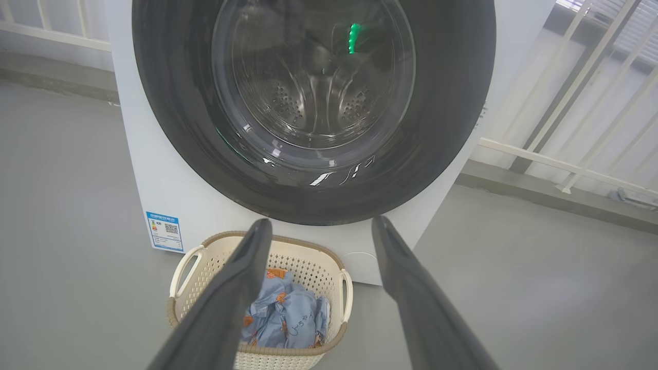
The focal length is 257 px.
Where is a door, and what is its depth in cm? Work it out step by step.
Location: (451, 102)
Endpoints: (153, 112), (480, 112)
Size in pixels = 480 - 153 = 327 px
Physical size ≈ 47.2 cm
Depth = focal length · physical size / size in pixels = 257 · 47.2 / 327 = 37.1 cm
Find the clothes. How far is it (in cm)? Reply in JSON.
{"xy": [288, 318], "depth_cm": 45.5}
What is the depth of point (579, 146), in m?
1.249
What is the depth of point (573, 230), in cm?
115.9
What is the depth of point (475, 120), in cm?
35.5
